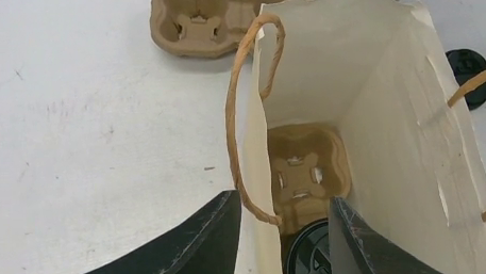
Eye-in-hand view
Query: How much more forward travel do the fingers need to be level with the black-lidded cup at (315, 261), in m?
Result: Something like 0.075 m.
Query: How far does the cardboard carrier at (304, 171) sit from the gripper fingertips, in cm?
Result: approx 36.4 cm
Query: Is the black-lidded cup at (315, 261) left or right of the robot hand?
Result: Right, I think.
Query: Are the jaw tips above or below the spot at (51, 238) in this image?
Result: The jaw tips appear above the spot at (51, 238) in the image.
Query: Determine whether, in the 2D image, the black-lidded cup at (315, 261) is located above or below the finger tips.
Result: In the 2D image, the black-lidded cup at (315, 261) is below the finger tips.
